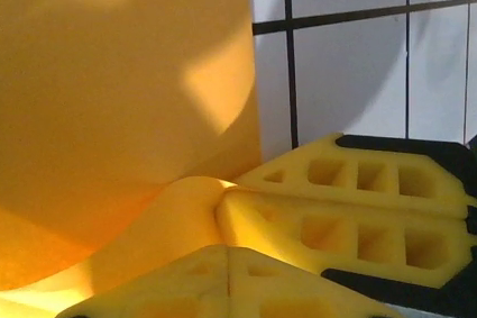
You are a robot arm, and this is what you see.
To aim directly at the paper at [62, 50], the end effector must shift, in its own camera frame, up.
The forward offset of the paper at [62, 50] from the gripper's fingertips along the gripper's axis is 21 mm.
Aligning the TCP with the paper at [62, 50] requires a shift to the left.
